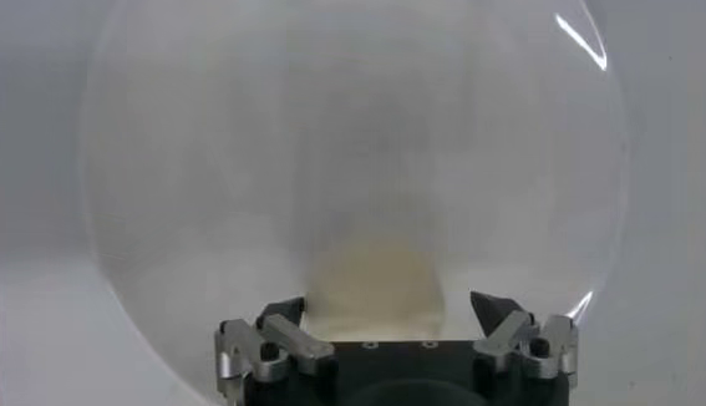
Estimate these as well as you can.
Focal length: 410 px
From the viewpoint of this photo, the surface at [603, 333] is 28.3 cm away.
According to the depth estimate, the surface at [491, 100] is 25.4 cm from the camera.
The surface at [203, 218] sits 22.1 cm from the camera.
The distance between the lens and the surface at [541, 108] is 26.1 cm.
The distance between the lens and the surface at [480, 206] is 25.7 cm.
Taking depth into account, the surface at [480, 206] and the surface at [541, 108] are 7.6 cm apart.
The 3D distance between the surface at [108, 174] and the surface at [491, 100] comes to 21.8 cm.
